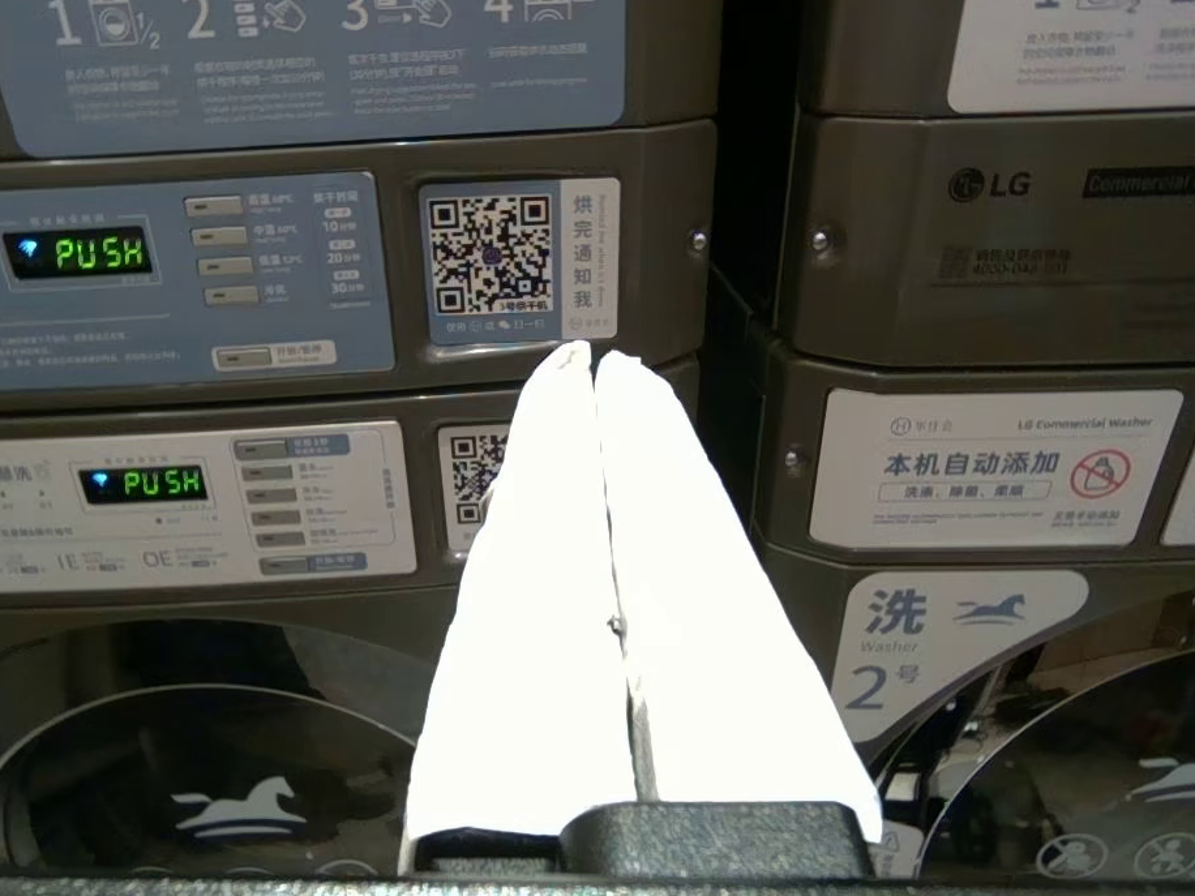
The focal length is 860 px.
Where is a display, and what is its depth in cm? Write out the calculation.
Position in the image: (71, 252)
Endpoints: (7, 256), (147, 249)
Span in pixels = sqrt((147 - 7)^2 + (256 - 249)^2) = 140 px
True span: about 6.9 cm
Distance = focal length * true span / span in pixels = 860 * 6.9 / 140 = 42.4 cm
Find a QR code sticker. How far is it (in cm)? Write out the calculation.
Position in the image: (488, 228)
Endpoints: (431, 256), (552, 253)
Span in pixels = sqrt((552 - 431)^2 + (256 - 253)^2) = 121 px
True span: about 6.2 cm
Distance = focal length * true span / span in pixels = 860 * 6.2 / 121 = 44.1 cm
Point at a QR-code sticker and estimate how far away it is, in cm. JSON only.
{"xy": [470, 444], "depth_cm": 49.0}
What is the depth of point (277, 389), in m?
0.462
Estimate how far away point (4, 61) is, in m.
0.381
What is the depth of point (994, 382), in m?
0.475
